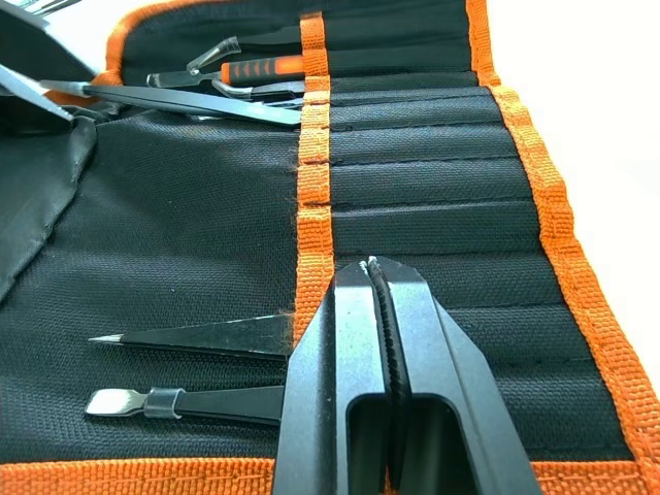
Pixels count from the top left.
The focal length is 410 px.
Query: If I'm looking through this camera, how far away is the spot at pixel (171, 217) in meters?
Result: 0.134
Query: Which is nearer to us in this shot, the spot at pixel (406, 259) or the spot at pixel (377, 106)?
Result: spot at pixel (406, 259)
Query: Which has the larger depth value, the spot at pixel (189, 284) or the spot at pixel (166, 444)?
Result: spot at pixel (189, 284)
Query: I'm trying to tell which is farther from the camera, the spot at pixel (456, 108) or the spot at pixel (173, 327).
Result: spot at pixel (456, 108)
